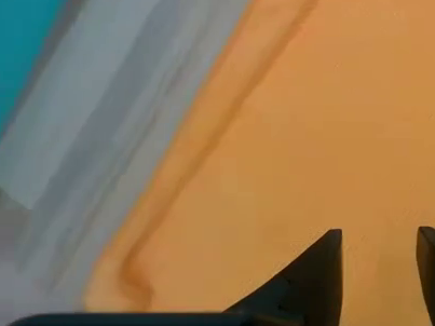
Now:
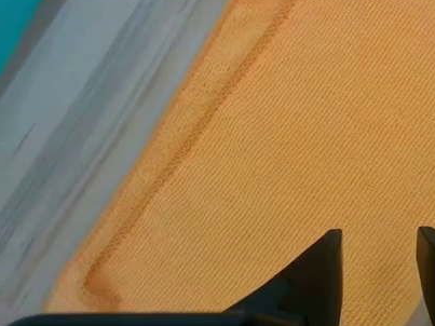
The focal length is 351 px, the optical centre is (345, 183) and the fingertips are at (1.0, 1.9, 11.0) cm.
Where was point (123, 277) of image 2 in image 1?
[157, 268]
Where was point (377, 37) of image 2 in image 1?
[412, 25]
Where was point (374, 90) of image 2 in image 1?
[409, 81]
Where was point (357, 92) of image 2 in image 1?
[392, 83]
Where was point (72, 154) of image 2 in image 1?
[105, 144]
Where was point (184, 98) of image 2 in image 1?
[212, 88]
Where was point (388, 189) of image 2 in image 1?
[423, 184]
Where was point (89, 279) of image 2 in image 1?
[123, 268]
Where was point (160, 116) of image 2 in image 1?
[188, 107]
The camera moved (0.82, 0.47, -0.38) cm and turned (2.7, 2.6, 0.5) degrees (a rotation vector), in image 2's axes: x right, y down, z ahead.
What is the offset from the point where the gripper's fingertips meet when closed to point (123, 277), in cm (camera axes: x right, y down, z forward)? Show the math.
Same point in image 1: (157, 268)
Lens distortion: small, but the shift is too small to rely on once the turn is undone
Depth by eye ≈ 17.5 cm
Right of the camera ≈ -11.2 cm
Down from the camera ≈ 4.8 cm
Offset = (right, down, depth) − fingertips = (-11.2, 4.8, 17.5) − (1.0, 1.9, 11.0) = (-12.2, 2.9, 6.5) cm
Between the fingers? no
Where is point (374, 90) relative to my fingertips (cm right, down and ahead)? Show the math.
Same point in image 1: (409, 81)
Lens distortion: small
Corrected for the turn = (409, 81) rotated by (-2.7, -2.6, -0.5) degrees = (391, 99)
Shift in x = 391 − 374 = 17 px
Pixels from centre = 391 − 345 = 46 px
Depth = (focal length × move right − pixels from centre × move ahead) ÷ shift = (351 × 0.82 − 46 × (-0.38)) ÷ 17 = (287.82 − (-17.48)) ÷ 17 = 305.3 ÷ 17 = 18.0 cm
Right of the camera = (x − centre x) × depth ÷ focal length = (374 − 345) × 18.0 ÷ 351 = 1.5 cm
Down from the camera = (y − centre y) × depth ÷ focal length = (90 − 183) × 18.0 ÷ 351 = -4.8 cm
Offset = (right, down, depth) − fingertips = (1.5, -4.8, 18.0) − (1.0, 1.9, 11.0) = (0.5, -6.7, 7.0) cm
Between the fingers? no
